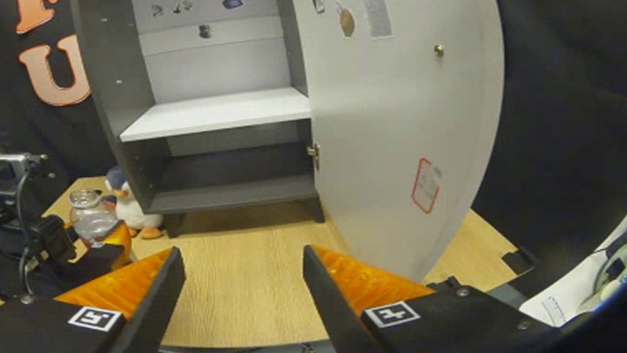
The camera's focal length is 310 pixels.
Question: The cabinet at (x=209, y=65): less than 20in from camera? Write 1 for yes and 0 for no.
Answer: 0

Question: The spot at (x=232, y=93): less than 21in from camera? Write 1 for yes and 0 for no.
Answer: 0

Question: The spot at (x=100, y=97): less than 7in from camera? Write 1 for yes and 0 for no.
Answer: 0

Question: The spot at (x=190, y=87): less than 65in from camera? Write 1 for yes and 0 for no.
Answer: 1

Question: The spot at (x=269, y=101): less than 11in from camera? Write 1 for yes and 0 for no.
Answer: 0

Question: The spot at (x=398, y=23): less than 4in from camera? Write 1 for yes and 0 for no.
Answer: 0

